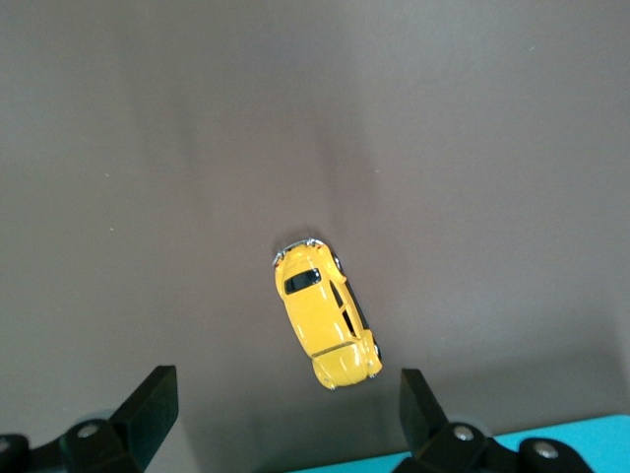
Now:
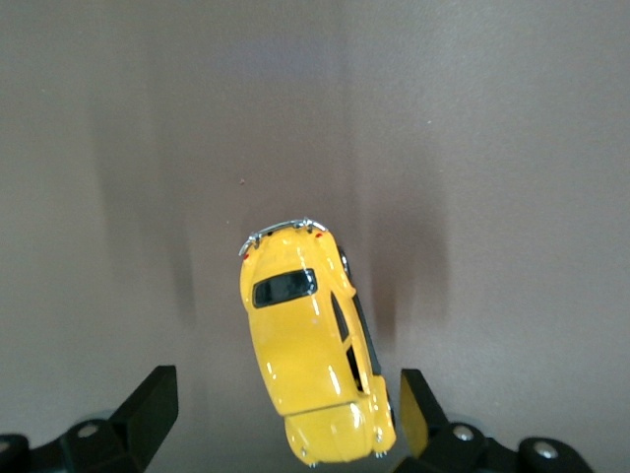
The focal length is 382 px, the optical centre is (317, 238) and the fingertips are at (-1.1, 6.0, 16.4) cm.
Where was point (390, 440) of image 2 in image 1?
[378, 368]
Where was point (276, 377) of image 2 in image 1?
[303, 333]
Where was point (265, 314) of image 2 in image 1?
[293, 298]
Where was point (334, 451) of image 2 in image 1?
[345, 377]
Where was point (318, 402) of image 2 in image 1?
[330, 344]
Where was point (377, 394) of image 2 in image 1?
[367, 341]
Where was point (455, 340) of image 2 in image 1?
[413, 301]
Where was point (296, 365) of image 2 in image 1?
[315, 325]
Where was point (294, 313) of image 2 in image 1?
[310, 295]
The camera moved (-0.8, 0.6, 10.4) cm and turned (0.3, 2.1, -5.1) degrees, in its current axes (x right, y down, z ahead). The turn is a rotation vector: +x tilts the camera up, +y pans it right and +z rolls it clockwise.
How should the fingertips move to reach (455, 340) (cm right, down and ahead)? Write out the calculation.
Match in image 1: (413, 301)
Lens distortion: small
Without the rotation = (413, 301) rotated by (-0.3, -2.1, 5.1) degrees = (392, 310)
Shift in x = 392 - 455 = -63 px
Pixels from centre = 392 - 317 = 75 px
Depth = (focal length * move right - pixels from centre * move ahead) / shift = (382 * (-0.8) - 75 * 10.4) / (-63) = (-305.6 - 780) / (-63) = -1085.6 / (-63) = 17.2 cm
Right of the camera = (x - centre x) * depth / focal length = (455 - 317) * 17.2 / 382 = 6.2 cm
Down from the camera = (y - centre y) * depth / focal length = (340 - 238) * 17.2 / 382 = 4.6 cm
Offset = (right, down, depth) - fingertips = (6.2, 4.6, 17.2) - (-1.1, 6.0, 16.4) = (7.3, -1.4, 0.8) cm
Between the fingers? no
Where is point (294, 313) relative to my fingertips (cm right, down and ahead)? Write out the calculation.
Match in image 1: (310, 295)
Lens distortion: small, but the parallax is too slight for a reliable depth
Estimated depth ~ 14.6 cm
Right of the camera = (x - centre x) * depth / focal length = (294 - 317) * 14.6 / 382 = -0.9 cm
Down from the camera = (y - centre y) * depth / focal length = (313 - 238) * 14.6 / 382 = 2.9 cm
Offset = (right, down, depth) - fingertips = (-0.9, 2.9, 14.6) - (-1.1, 6.0, 16.4) = (0.2, -3.1, -1.8) cm
Between the fingers? no
